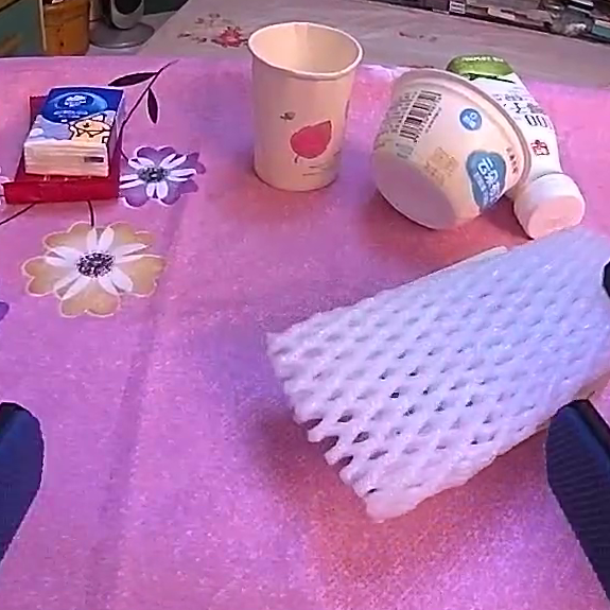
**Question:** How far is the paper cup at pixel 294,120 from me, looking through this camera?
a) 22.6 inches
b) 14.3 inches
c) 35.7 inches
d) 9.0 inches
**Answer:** b

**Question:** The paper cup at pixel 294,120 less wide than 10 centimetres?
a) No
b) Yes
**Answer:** b

